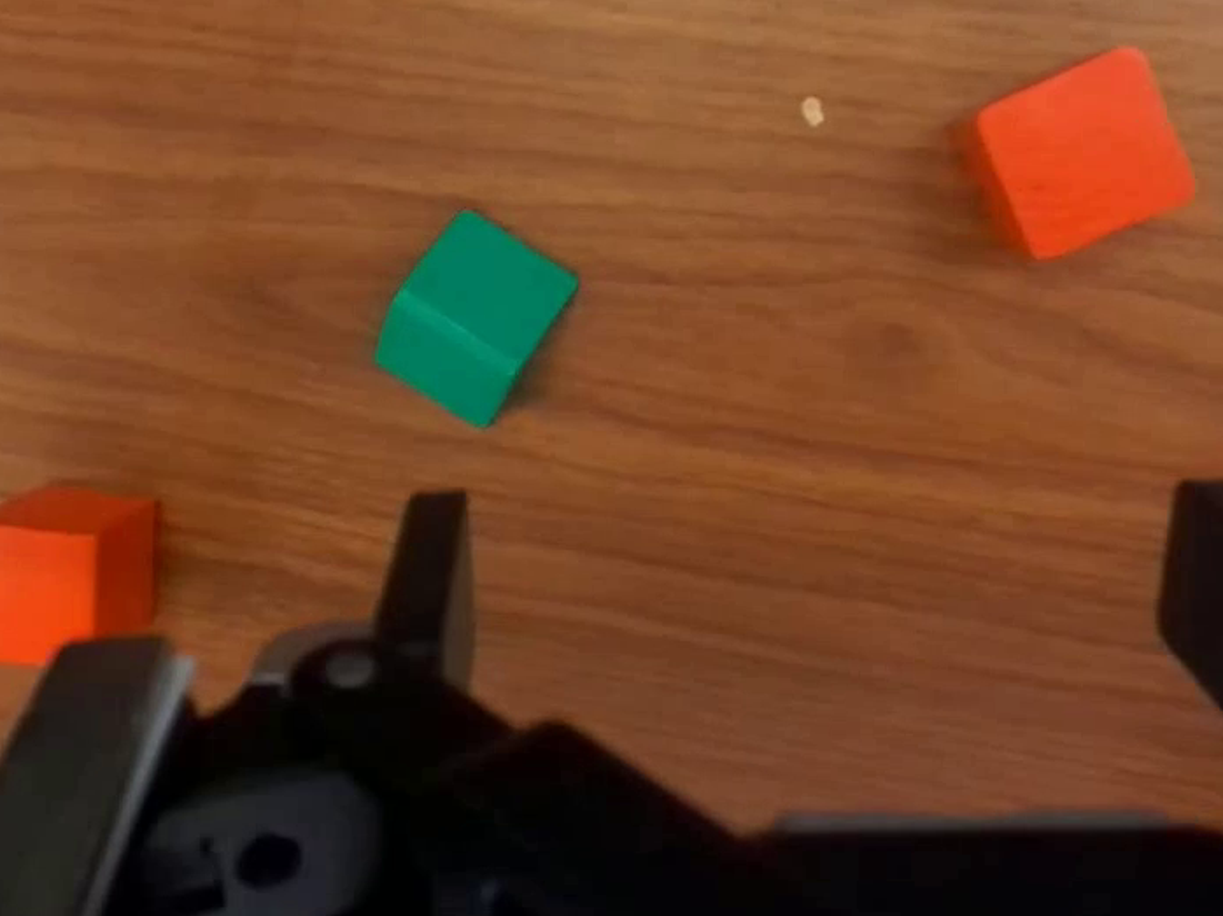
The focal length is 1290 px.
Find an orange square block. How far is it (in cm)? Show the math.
Pixel: (1076, 163)
Edges: (1043, 80), (1108, 234)
Apparent size = √((1108 − 1043)² + (234 − 80)²) = 167 px
True size ≈ 2.9 cm
Distance = focal length × true size ÷ apparent size = 1290 × 2.9 ÷ 167 = 22.4 cm
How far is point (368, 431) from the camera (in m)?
0.282
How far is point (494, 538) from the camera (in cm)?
28.2
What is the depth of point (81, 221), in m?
0.283
